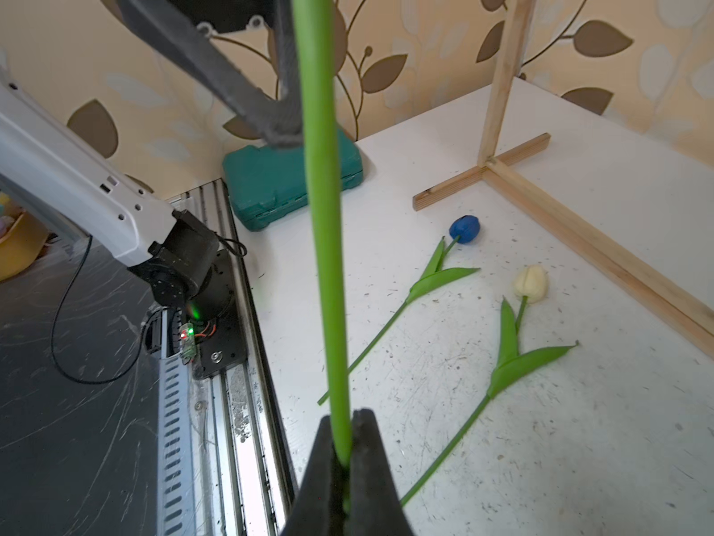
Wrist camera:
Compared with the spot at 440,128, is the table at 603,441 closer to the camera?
yes
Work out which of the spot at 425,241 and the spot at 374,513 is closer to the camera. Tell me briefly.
The spot at 374,513, it seems.
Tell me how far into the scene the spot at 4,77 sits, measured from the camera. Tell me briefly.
234 mm or so.
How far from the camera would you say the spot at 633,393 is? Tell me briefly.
About 313 mm from the camera.
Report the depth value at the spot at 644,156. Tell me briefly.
Maybe 491 mm.
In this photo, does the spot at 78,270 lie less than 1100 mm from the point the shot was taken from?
yes
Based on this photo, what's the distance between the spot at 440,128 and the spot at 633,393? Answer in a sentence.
I'd say 501 mm.
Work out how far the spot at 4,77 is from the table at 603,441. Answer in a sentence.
I'd say 609 mm.
